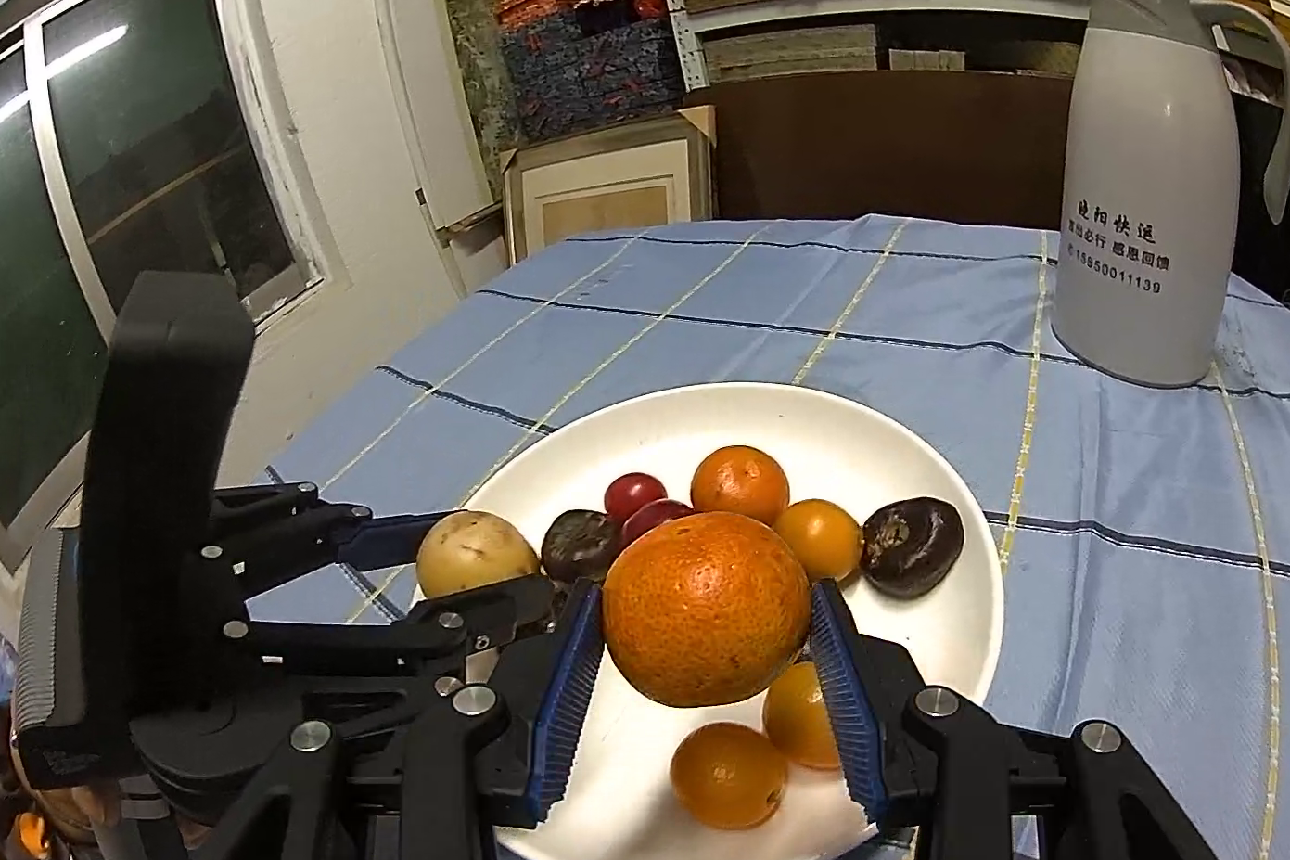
Query: If a depth map placed the large orange at (707, 596) at the distance where the white jug really is, would the mapped distance for the large orange at (707, 596) be too low or too high?
Result: too high
Query: In a mirrored copy of the camera image, which side of the large orange at (707, 596) would the dark fruit at (913, 538) appear on: right or left?
Result: left
Query: In this frame rotated by 180 degrees, is the large orange at (707, 596) to the left or right of the white jug?
Result: right
Query: If the image is covered over from the bottom upward, is the large orange at (707, 596) hidden before the white jug?
Result: yes
Query: Is the list [the white jug, the dark fruit at (913, 538)] already sorted by image x from smallest to largest, with x growing rightward?
Result: no
